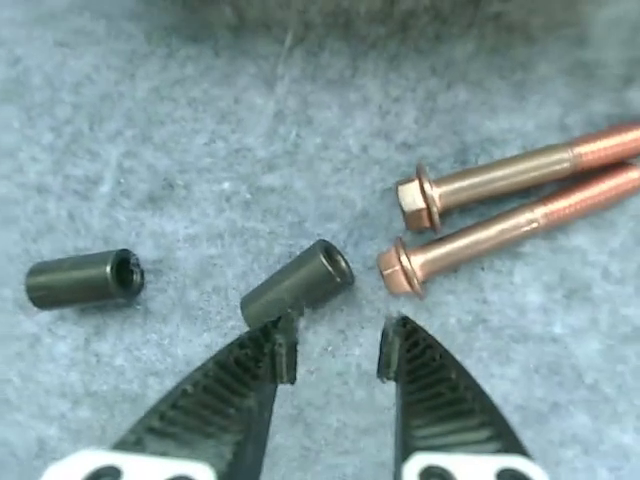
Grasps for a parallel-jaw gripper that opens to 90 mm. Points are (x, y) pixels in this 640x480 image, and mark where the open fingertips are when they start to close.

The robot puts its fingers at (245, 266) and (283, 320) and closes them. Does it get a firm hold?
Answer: Yes

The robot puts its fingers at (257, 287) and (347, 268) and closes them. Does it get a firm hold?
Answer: No

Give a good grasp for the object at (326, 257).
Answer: [[258, 238], [335, 335]]

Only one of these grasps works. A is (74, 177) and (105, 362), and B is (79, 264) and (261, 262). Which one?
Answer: A

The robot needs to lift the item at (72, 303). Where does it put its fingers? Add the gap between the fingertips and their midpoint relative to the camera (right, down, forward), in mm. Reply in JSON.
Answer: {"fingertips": [[76, 219], [107, 327]], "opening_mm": 40, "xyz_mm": [-85, 12, 160]}

